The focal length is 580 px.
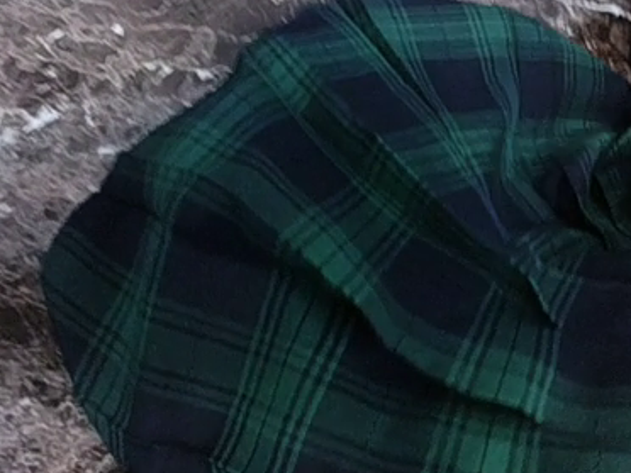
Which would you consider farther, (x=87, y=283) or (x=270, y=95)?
(x=270, y=95)

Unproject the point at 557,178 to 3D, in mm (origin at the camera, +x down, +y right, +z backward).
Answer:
(-36, 152, -345)

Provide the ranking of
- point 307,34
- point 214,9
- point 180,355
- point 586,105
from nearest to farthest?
point 180,355
point 307,34
point 214,9
point 586,105

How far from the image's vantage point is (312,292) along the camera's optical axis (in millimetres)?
238

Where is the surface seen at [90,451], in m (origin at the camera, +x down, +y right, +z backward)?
(0.096, -0.102, -0.237)

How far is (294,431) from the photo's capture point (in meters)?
0.217

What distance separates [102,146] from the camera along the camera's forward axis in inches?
11.35

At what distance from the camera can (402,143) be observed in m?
0.273

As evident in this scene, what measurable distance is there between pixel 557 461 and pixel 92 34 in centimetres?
31.7

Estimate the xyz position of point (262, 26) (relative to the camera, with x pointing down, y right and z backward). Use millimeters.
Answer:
(-129, -35, -344)

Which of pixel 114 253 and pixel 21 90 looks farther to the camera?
pixel 21 90

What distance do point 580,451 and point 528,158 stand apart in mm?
203

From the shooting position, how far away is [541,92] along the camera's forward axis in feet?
1.169

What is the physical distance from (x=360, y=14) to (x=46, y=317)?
24.6 cm

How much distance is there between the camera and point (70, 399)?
0.795 ft

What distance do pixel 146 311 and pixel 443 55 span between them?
226 mm

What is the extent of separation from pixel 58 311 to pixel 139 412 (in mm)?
61

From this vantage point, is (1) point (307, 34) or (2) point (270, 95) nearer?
(2) point (270, 95)

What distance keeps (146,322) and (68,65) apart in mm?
158

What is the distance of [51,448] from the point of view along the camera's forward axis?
23.2cm

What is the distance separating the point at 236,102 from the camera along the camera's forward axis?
11.03 inches

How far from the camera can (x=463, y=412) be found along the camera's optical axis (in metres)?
0.209

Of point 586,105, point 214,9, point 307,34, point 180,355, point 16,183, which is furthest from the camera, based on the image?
point 586,105
